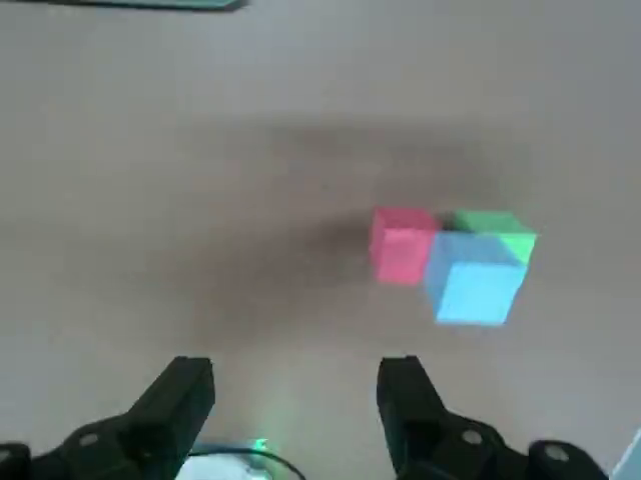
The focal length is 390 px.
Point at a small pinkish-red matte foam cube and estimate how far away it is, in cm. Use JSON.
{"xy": [404, 232], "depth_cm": 37.1}
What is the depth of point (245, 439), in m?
0.571
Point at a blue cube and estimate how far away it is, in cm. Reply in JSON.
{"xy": [475, 277], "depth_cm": 32.2}
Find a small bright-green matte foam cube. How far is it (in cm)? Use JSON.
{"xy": [517, 237], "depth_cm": 37.1}
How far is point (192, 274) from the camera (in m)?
0.447
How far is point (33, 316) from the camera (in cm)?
46.4
